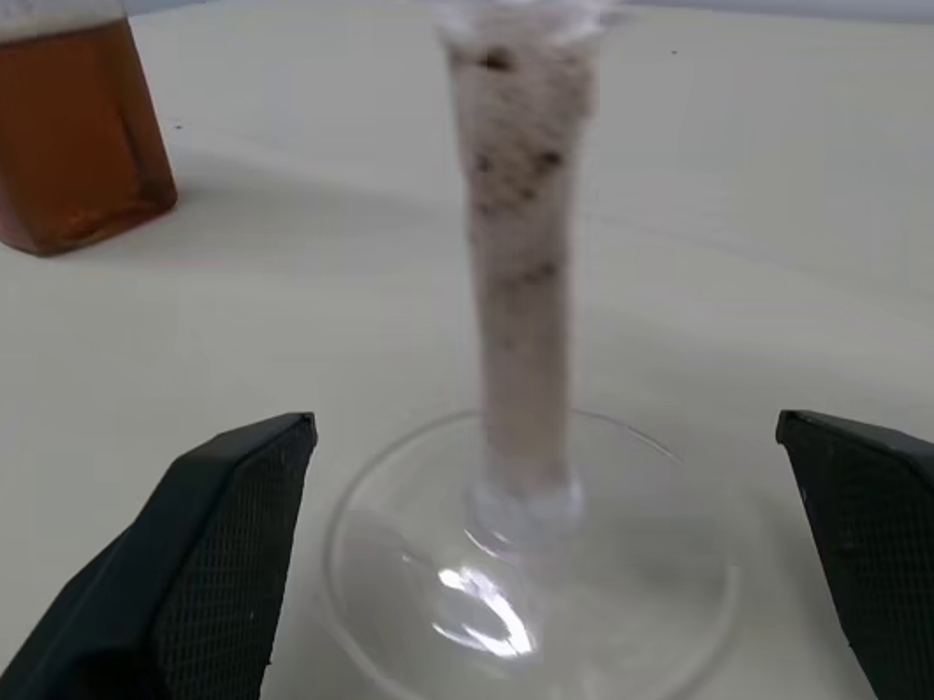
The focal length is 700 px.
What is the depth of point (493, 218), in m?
0.078
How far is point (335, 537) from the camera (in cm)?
12.3
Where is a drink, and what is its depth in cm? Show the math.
Location: (43, 118)
Edges: (20, 40), (77, 245)
Apparent size = sqrt((77 - 20)^2 + (245 - 40)^2) = 213 px
Physical size: about 6.3 cm
Depth = focal length * physical size / apparent size = 700 * 6.3 / 213 = 20.7 cm
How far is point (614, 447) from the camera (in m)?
0.131
